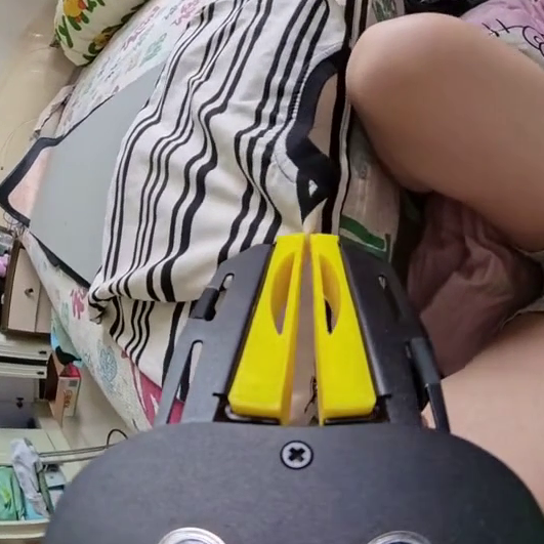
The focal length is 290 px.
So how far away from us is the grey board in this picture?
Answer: approximately 0.580 m
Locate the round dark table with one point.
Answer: not in frame
